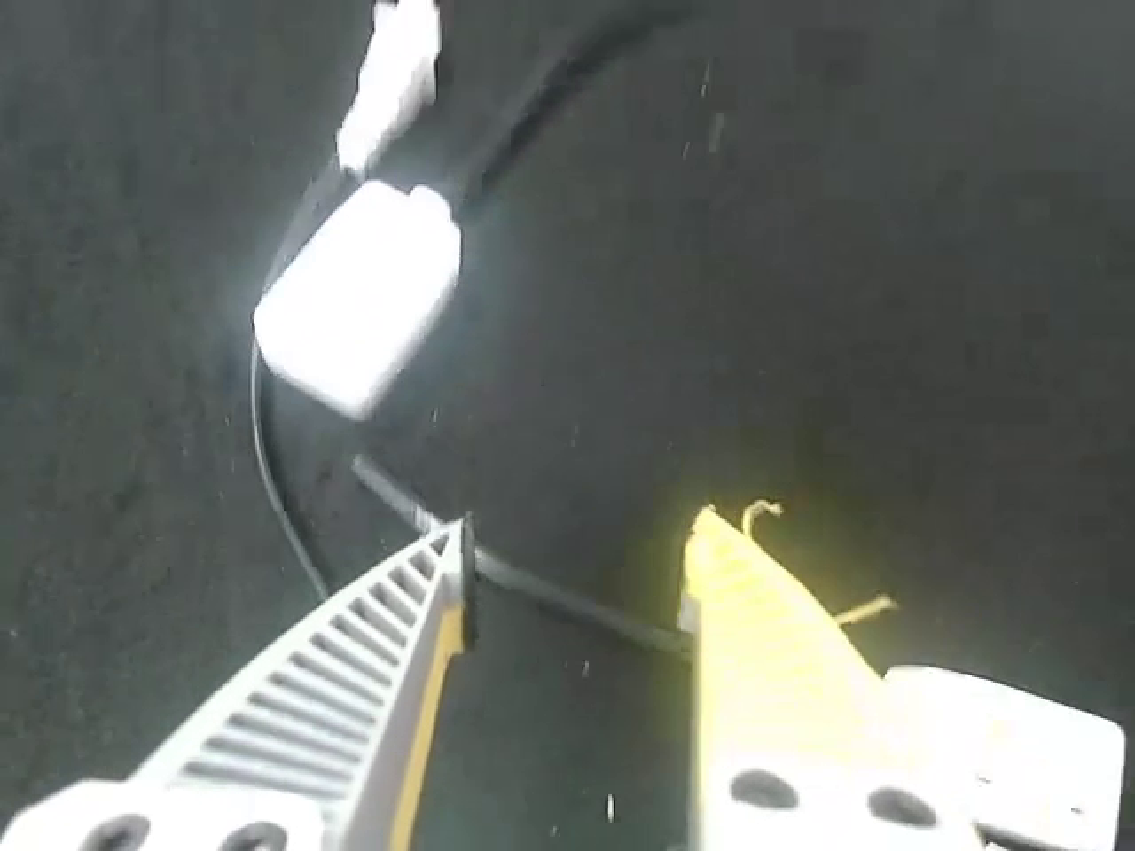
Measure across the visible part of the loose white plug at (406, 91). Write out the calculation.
Actual size ≈ 2.3 cm
Endpoints: (358, 77), (433, 99)
Apparent size = √((433 - 358)² + (99 - 77)²) = 78 px
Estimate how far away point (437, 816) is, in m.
0.174
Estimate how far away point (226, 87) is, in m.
0.219
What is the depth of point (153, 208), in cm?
20.5
